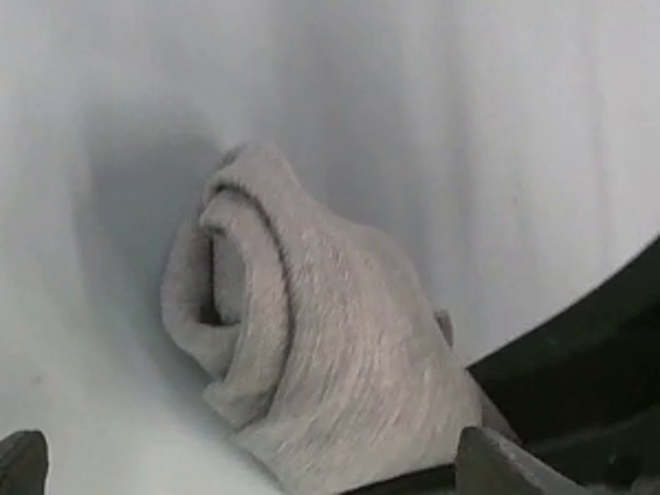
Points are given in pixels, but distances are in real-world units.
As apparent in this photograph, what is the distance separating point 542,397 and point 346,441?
5.7cm

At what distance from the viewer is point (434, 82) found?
296 mm

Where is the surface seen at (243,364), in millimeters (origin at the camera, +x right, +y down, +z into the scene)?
(-19, 26, 185)

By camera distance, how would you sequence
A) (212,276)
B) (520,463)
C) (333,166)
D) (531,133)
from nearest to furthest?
(520,463) < (212,276) < (333,166) < (531,133)

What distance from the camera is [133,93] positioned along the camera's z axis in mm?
204

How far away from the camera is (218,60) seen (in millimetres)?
225

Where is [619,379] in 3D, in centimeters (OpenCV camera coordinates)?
(7.1, 3.3, 21.4)

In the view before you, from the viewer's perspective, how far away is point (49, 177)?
18.4cm

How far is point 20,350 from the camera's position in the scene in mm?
175

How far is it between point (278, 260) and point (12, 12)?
0.077 metres

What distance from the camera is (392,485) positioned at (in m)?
0.209

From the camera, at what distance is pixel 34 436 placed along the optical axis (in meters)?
0.137

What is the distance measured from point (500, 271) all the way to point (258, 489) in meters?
0.137

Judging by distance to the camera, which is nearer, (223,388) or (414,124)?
(223,388)

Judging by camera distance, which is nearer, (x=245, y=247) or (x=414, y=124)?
(x=245, y=247)

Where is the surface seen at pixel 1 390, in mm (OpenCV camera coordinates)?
(-69, 29, 170)

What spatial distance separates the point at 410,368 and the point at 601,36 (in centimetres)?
25.2

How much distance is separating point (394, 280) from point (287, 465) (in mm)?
53

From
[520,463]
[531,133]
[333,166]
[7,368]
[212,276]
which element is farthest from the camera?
[531,133]

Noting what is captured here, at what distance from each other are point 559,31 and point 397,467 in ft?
0.742

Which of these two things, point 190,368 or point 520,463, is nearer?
point 520,463

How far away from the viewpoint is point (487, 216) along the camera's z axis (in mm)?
313

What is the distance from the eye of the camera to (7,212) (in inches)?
6.93
